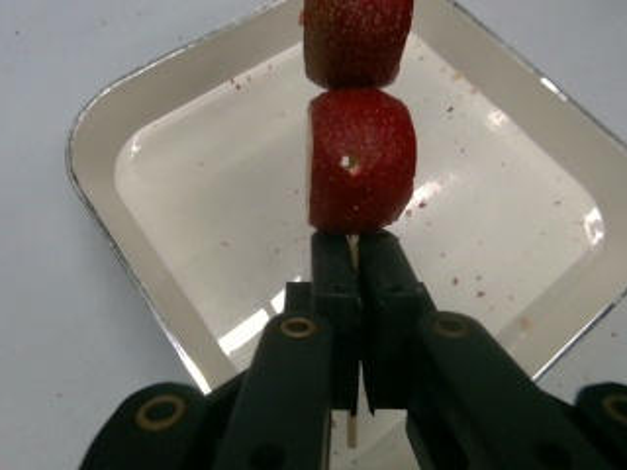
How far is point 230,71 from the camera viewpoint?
0.524 ft

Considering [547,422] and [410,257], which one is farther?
[410,257]

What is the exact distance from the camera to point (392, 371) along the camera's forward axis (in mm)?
76

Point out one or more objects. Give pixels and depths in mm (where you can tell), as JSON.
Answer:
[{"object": "thin wooden skewer", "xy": [351, 431]}, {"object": "white square tray", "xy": [175, 147], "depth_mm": 149}]

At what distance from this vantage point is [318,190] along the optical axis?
8.9 centimetres

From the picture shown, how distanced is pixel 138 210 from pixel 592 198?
15.8 centimetres

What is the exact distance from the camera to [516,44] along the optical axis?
18.3 cm

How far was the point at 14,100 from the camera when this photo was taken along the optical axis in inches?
6.11

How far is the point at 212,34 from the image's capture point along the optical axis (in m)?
0.15

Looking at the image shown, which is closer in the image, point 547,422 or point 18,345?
point 547,422

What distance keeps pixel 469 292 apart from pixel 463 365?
79 mm

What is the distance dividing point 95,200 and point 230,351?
61 mm

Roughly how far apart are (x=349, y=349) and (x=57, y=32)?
0.18 meters

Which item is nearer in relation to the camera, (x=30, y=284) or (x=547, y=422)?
(x=547, y=422)

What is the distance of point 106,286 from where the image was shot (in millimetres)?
131

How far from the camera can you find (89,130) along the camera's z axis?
13.4 cm

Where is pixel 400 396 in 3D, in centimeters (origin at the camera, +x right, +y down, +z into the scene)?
(1.6, 2.9, 7.7)

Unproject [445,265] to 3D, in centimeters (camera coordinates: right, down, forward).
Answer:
(4.3, 1.0, 13.8)
